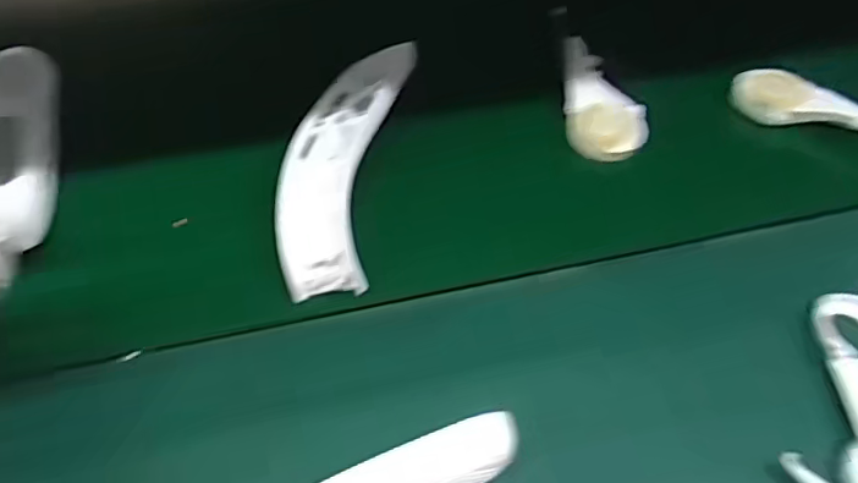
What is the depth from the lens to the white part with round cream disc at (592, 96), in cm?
47.3
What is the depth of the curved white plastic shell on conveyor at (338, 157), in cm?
42.6
